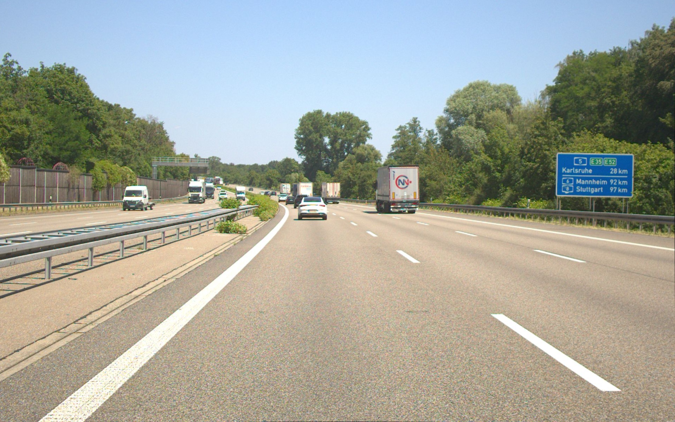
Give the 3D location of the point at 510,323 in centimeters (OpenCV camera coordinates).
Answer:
(208, 137, 1423)

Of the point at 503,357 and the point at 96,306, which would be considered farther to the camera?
the point at 96,306

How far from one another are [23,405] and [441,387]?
3.24 meters

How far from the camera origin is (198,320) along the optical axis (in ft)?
48.1

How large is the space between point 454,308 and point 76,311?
4.99 meters

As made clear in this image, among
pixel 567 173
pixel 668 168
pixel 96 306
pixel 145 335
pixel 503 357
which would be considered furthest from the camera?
pixel 567 173

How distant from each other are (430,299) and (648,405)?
29.1ft

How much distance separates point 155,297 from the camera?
699 inches

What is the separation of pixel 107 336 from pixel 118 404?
407cm

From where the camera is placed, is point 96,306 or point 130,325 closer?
point 130,325

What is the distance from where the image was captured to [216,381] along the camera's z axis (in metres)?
9.84

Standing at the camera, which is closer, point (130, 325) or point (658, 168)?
point (130, 325)

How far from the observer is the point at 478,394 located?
9.22 metres

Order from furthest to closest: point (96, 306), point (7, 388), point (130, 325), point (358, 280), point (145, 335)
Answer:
point (358, 280), point (96, 306), point (130, 325), point (145, 335), point (7, 388)

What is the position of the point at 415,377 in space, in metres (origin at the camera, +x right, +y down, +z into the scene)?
(0.67, 1.42, 10.10)

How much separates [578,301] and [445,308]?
2.31m

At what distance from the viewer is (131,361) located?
11.0 meters

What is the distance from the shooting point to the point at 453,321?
47.1 ft

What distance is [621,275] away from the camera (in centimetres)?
2256

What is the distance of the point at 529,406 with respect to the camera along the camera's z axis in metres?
8.72

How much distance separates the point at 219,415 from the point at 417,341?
4514 millimetres

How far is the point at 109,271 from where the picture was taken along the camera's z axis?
76.3ft

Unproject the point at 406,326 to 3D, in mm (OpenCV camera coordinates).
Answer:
(832, 1385, 14060)
